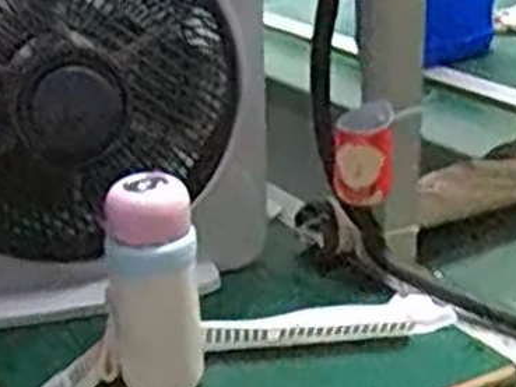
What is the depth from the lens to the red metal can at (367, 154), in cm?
90.7
